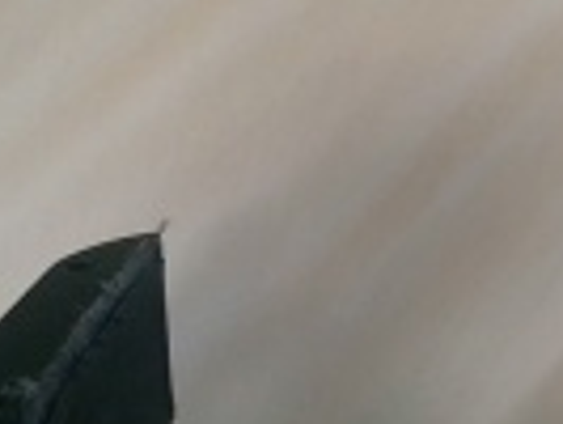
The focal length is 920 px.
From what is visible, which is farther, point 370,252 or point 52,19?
point 52,19

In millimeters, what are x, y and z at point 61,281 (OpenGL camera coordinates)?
(-20, -7, -89)

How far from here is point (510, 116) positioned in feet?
0.50

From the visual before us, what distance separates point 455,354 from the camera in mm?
137

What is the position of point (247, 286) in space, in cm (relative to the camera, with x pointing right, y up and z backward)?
(-0.5, -1.2, -14.6)

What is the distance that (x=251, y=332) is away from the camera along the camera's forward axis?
0.14m

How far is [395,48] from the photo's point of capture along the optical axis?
0.523ft

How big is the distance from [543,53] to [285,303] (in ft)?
0.20

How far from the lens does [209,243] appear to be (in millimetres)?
149

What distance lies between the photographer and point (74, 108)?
0.16 m

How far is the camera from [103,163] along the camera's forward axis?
0.16 metres

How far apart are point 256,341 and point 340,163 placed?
0.03 meters

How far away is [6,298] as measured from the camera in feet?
0.49

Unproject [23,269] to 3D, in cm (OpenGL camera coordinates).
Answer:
(-4.0, -0.9, -15.2)

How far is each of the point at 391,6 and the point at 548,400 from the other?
0.07 m

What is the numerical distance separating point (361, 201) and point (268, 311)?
2.3 centimetres

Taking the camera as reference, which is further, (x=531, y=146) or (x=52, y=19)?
(x=52, y=19)

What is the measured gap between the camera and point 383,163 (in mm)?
151

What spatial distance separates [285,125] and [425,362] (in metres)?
0.05
